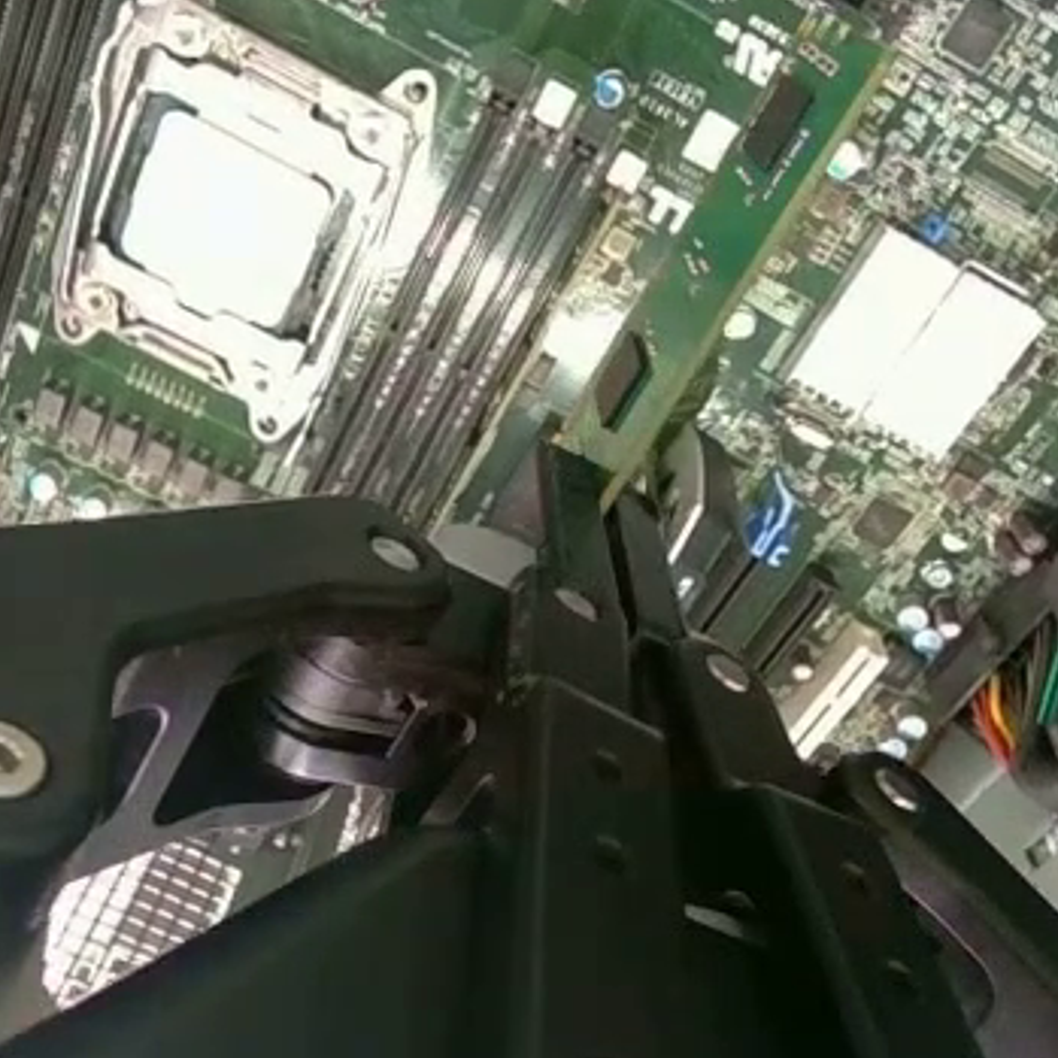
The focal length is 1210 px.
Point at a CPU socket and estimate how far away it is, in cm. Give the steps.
Pixel: (241, 180)
Edge pixels: (146, 350), (294, 58)
Span in the image = √((294 - 146)² + (350 - 58)²) = 327 px
Real span ≈ 8.2 cm
Distance from the camera = focal length · real span / span in the image = 1210 · 8.2 / 327 = 30.3 cm
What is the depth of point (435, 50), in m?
0.269
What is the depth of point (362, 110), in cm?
27.3
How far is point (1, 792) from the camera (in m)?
0.072
